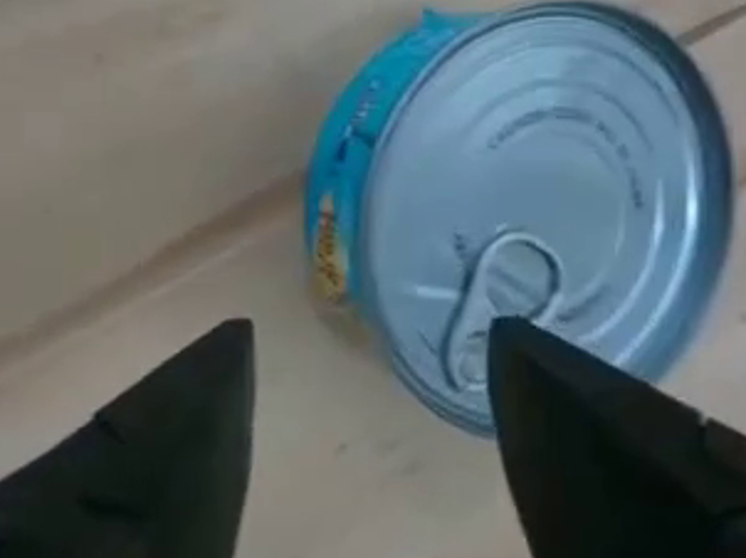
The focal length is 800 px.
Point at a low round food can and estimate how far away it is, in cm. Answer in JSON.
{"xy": [522, 186], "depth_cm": 15.2}
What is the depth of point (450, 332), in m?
0.150
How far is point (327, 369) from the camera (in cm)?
17.8
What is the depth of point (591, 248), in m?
0.159
